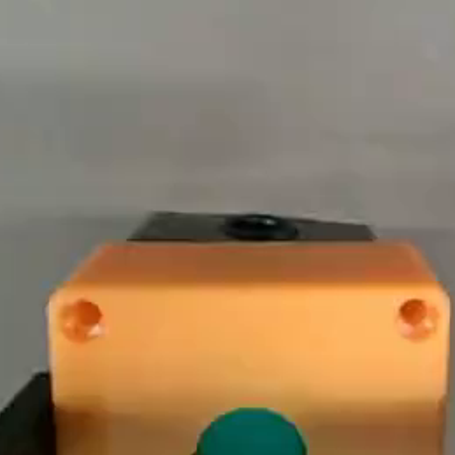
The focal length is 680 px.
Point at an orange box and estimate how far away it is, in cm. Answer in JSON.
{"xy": [174, 334], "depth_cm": 12.1}
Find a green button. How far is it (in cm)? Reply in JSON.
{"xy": [252, 448], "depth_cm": 12.2}
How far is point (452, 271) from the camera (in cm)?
21.4
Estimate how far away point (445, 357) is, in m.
0.122
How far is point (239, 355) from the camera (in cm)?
12.2
